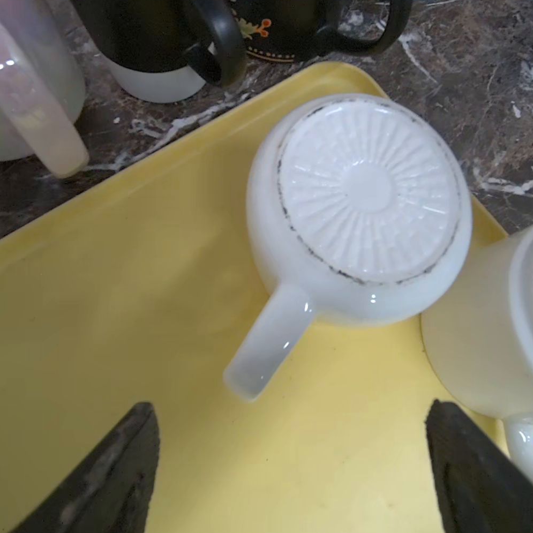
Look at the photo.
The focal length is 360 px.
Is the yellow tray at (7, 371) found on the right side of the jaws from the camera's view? no
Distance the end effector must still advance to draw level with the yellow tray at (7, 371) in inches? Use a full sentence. Projected onto the approach axis, the distance from the fingertips to the yellow tray at (7, 371) comes to 2.5 inches.
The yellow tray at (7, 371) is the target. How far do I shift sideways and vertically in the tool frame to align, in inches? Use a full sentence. To line the gripper up with the yellow tray at (7, 371) in its own frame, it should move 5.4 inches left and 2.0 inches down.
